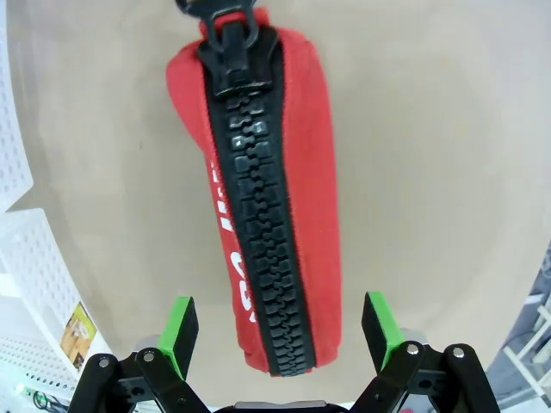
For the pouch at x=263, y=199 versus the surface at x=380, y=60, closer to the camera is the pouch at x=263, y=199.
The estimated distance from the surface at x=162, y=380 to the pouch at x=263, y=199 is 2.8 in.
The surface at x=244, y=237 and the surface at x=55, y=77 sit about 7.9 in from each other.
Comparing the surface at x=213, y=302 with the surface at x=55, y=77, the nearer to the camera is the surface at x=55, y=77.
